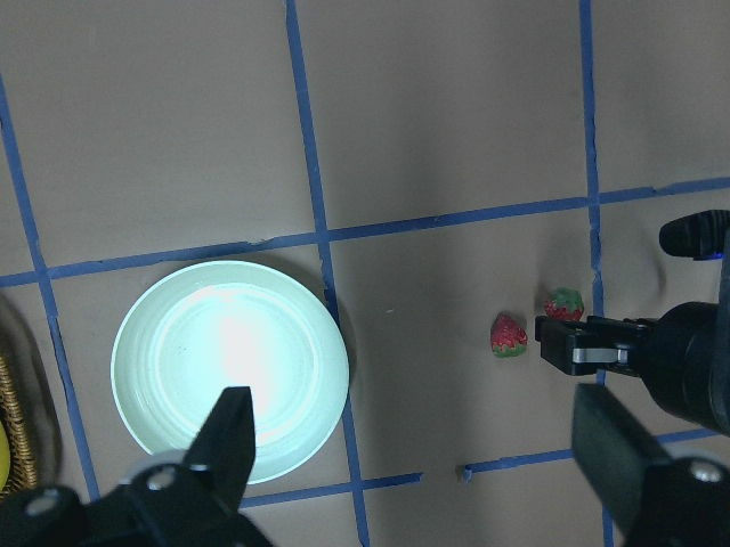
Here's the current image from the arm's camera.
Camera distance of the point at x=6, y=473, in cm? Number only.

45.2

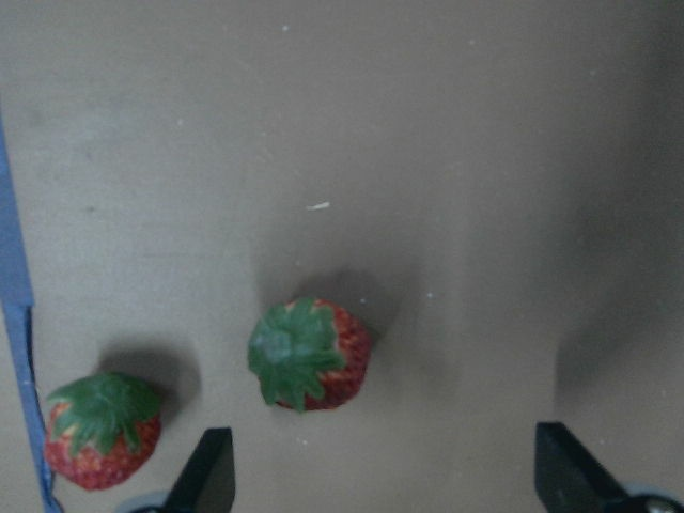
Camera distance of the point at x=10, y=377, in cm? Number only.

15.8

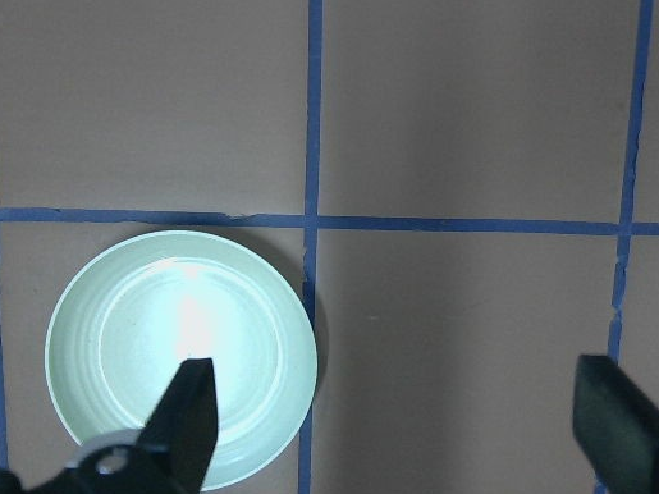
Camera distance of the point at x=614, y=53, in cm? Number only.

43.0

